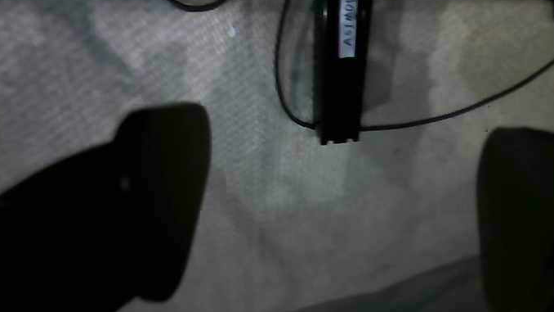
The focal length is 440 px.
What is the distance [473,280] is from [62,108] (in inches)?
41.47

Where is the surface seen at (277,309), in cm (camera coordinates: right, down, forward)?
(0.3, 37.8, 109.1)

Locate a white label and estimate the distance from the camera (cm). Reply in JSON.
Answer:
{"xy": [347, 20], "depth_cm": 60.9}

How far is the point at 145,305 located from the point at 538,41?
0.946 meters

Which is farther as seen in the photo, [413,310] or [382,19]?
[413,310]

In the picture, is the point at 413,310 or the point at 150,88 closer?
the point at 150,88

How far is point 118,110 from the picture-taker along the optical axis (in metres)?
0.719

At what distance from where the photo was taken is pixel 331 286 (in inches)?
42.00

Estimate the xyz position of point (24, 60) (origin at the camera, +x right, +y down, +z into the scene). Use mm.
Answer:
(-318, -121, 662)

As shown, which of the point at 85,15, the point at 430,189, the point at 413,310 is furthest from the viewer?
the point at 413,310

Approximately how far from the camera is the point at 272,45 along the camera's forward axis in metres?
0.684

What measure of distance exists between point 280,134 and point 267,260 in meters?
0.327

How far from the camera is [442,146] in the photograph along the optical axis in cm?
84.6

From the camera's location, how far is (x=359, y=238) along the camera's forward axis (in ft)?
3.192

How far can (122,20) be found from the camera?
645 mm

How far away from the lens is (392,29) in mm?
697

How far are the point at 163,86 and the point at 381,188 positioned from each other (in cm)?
45.0

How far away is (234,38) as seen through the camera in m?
0.672
